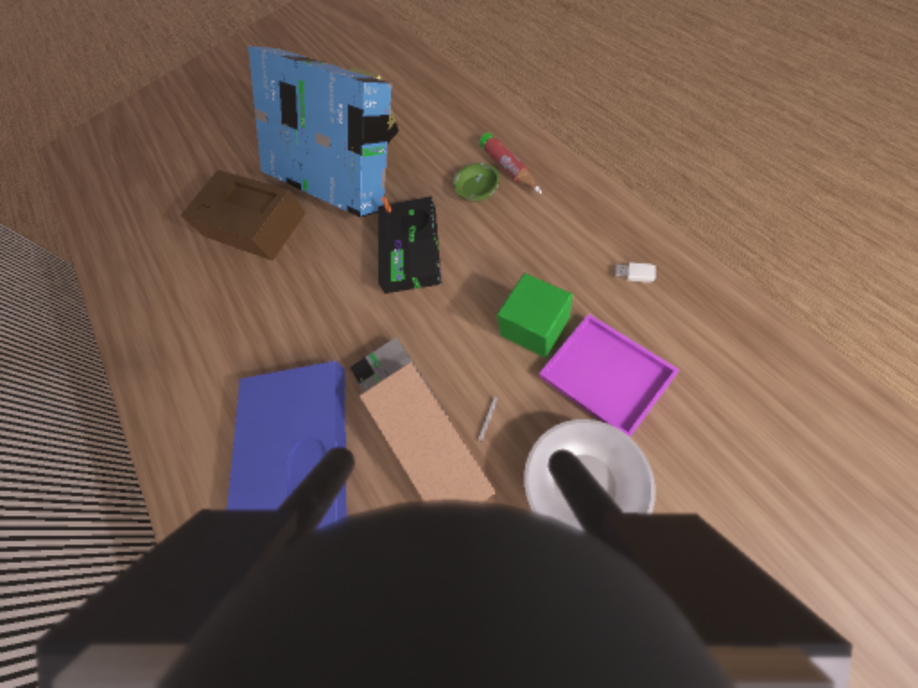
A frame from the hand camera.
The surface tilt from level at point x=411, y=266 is 0°.
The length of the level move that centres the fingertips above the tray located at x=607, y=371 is 15 cm.
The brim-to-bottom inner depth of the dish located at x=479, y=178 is 1 cm.
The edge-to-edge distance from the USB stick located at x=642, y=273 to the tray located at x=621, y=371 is 5 cm.
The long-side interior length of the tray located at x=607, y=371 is 9 cm.
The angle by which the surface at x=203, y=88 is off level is 0°.
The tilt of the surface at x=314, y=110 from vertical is 35°.
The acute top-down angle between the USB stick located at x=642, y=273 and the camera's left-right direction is 12°.
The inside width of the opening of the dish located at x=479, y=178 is 5 cm.
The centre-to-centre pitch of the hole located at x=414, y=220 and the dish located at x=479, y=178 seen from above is 9 cm.
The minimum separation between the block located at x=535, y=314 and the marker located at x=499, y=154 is 13 cm.
